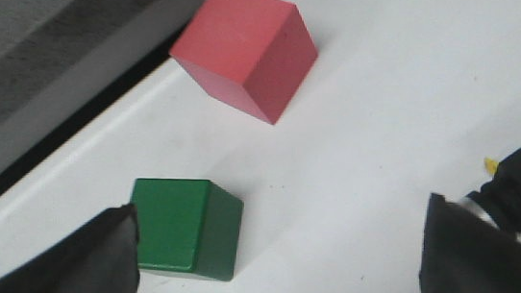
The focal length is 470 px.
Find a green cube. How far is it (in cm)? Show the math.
Pixel: (185, 229)
Endpoints: (179, 275), (189, 179)
Size in the image = sqrt((189 - 179)^2 + (275 - 179)^2) = 97 px
Real size: about 4.9 cm
Depth = focal length * real size / size in the image = 470 * 4.9 / 97 = 23.7 cm
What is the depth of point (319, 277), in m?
0.258
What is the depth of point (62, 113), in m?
0.352
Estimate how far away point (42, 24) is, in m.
0.284
